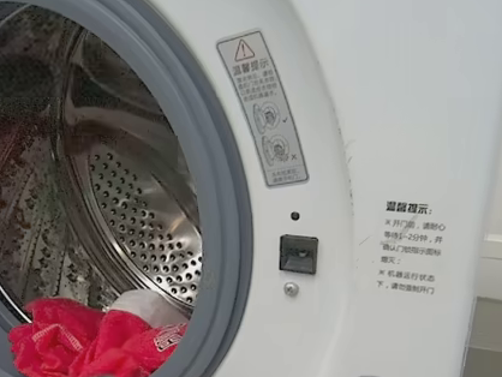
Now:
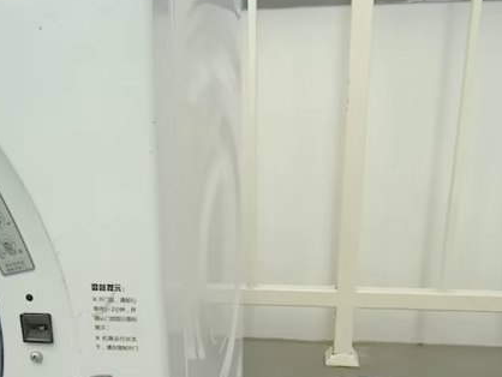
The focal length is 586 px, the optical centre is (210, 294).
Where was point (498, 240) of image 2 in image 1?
out of view
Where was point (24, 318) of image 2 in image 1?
[284, 241]
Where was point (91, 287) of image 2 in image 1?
[387, 206]
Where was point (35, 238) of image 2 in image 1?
[318, 140]
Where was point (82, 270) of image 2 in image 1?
[377, 184]
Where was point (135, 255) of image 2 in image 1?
[458, 171]
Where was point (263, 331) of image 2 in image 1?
hidden
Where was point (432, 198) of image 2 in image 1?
out of view
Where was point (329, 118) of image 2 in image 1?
out of view
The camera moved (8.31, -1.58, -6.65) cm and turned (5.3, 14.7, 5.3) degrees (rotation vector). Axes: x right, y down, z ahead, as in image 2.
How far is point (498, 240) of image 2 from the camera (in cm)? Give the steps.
Match in image 1: out of view, so can't triangulate
Estimated depth ≈ 116.1 cm
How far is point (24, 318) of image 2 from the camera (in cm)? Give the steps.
Match in image 1: (284, 241)
Lens distortion: small
With the camera's turn undone = (284, 241) rotated by (-5.3, -14.7, -5.3) degrees = (130, 296)
Disparity in x = 130 − 24 = 106 px
Pixels from centre = 130 − 210 = -80 px
Depth = (focal length × move right − pixels from centre × move ahead) / disparity = (586 × 8.31 − (-80) × (-6.65)) / 106 = (4869.66 − 532) / 106 = 4337.66 / 106 = 40.9 cm
